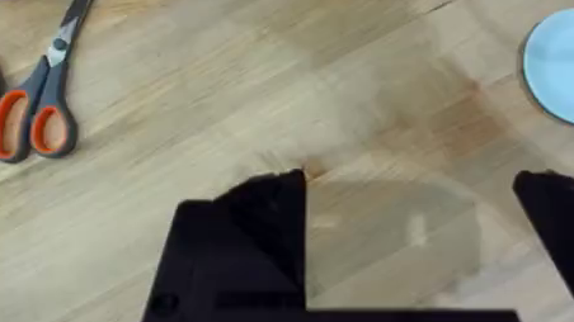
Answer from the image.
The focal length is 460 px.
<question>Camera-to-spot at (200, 114) range?</question>
<answer>That's 44.0 cm.</answer>
<question>Camera-to-spot at (349, 284) range?</question>
<answer>That's 41.0 cm.</answer>
<question>Camera-to-spot at (409, 226) range?</question>
<answer>That's 41.4 cm.</answer>
<question>Camera-to-spot at (372, 203) range?</question>
<answer>That's 41.9 cm.</answer>
<question>Camera-to-spot at (446, 80) range?</question>
<answer>That's 43.1 cm.</answer>
<question>Camera-to-spot at (413, 85) range?</question>
<answer>That's 43.2 cm.</answer>
